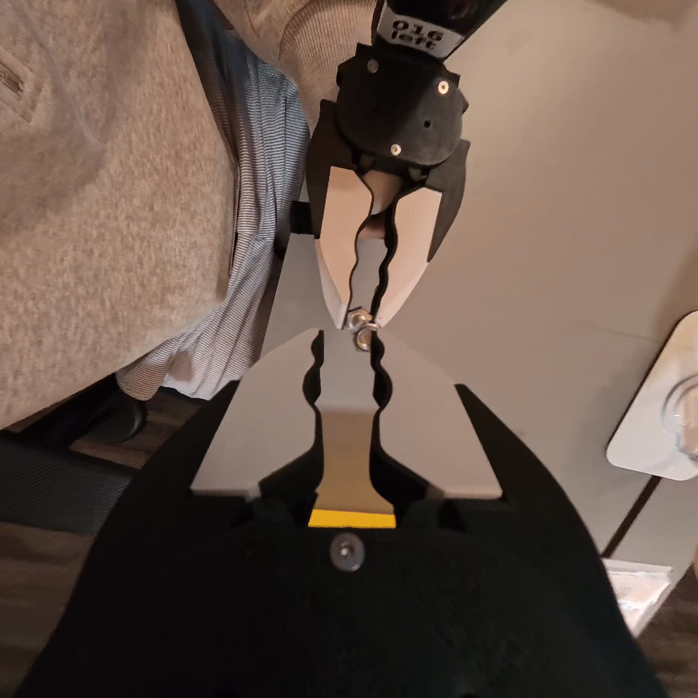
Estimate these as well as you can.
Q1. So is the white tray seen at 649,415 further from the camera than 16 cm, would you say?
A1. yep

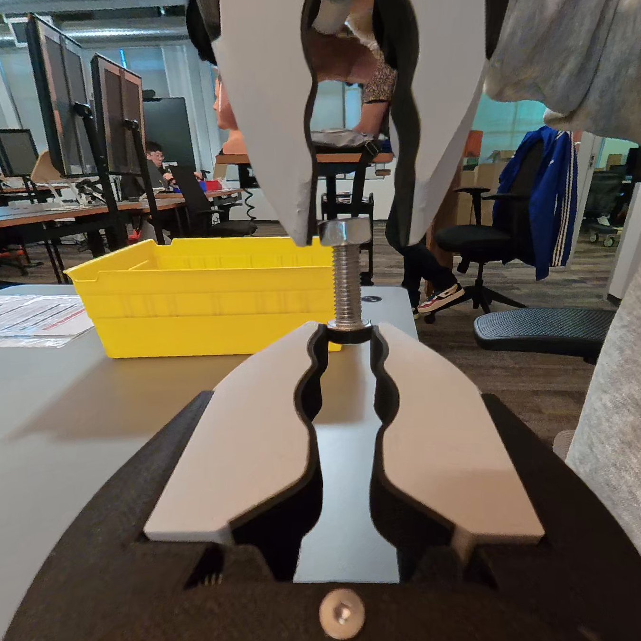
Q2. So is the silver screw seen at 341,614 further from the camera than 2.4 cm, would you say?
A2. yep

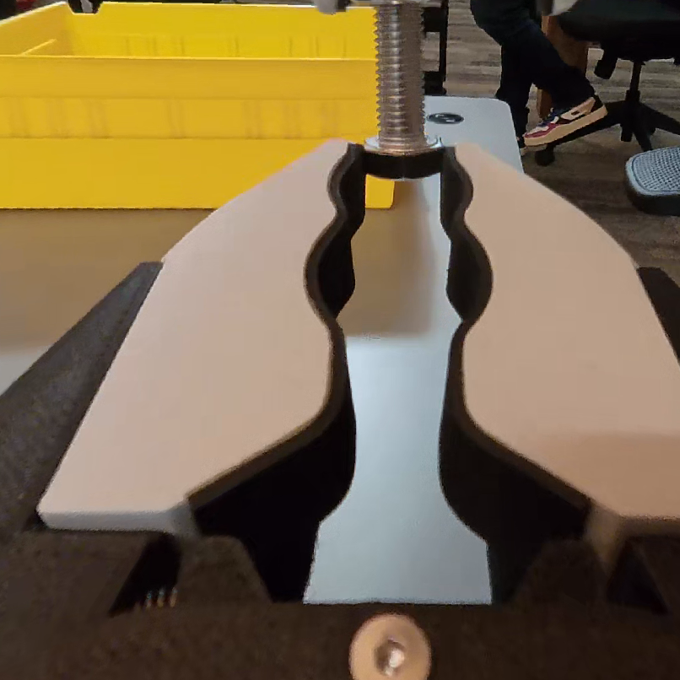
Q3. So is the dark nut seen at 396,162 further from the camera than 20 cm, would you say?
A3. nope

